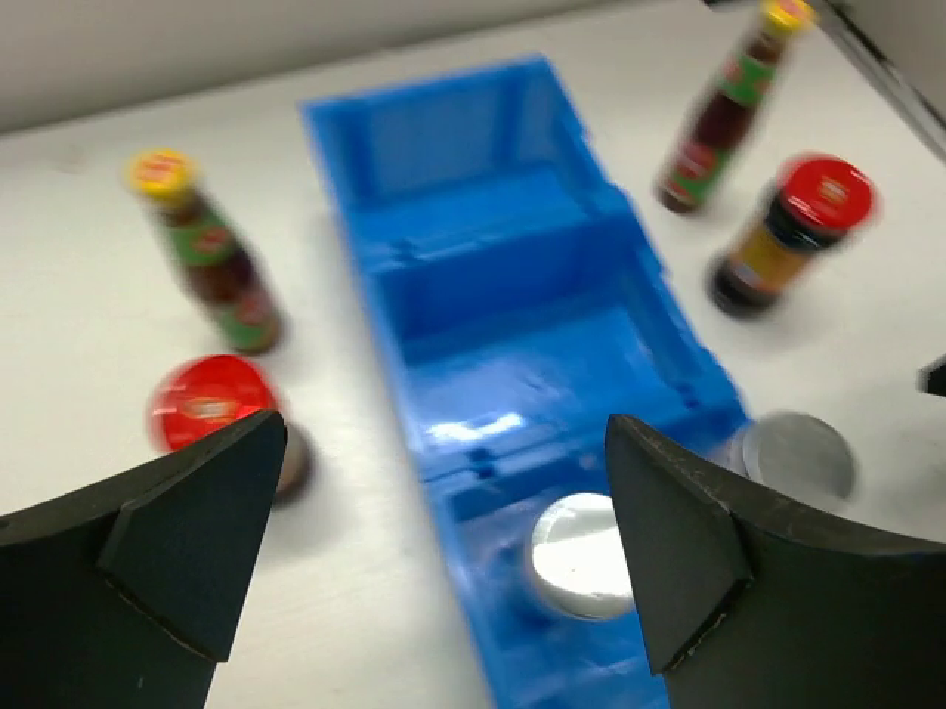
How far in front of the tool tip does the red-lid jar near (218, 390) sit along the gripper's pointing direction, ignoring sideways offset?
105 millimetres
Please say distance from gripper finger tip until the slim bottle near (725, 121).
431 millimetres
Do we move right or left to line up with the red-lid jar near (218, 390)?
Left
